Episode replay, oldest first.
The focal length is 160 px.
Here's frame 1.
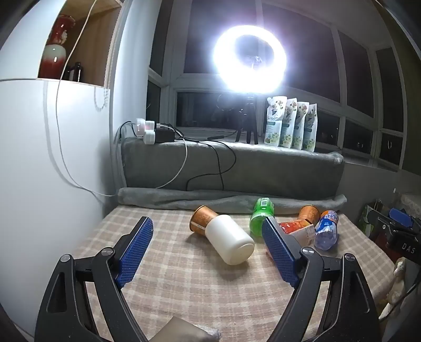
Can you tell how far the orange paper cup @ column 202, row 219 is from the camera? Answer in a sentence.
The orange paper cup @ column 202, row 219 sits about 14.1 in away.
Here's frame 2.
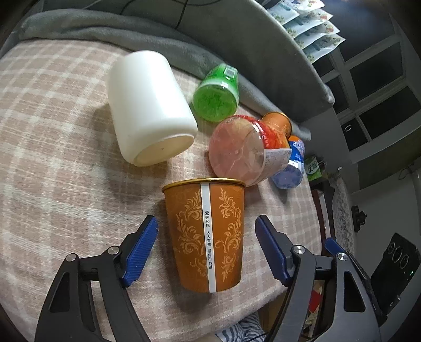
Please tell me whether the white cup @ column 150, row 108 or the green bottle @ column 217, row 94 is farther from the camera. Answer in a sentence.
I think the green bottle.
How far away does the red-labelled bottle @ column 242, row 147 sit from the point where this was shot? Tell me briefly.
Depth: 6.6 in.
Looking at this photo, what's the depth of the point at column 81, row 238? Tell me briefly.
About 3.7 in.
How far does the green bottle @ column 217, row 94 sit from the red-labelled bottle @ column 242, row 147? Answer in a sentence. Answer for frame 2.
They're about 3.5 in apart.
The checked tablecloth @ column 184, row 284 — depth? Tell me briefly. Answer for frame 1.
9.6 in or so.
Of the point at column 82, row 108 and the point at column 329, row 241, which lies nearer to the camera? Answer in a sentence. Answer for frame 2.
It looks like the point at column 82, row 108 is nearer.
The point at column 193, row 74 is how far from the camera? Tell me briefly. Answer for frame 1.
About 42.2 in.
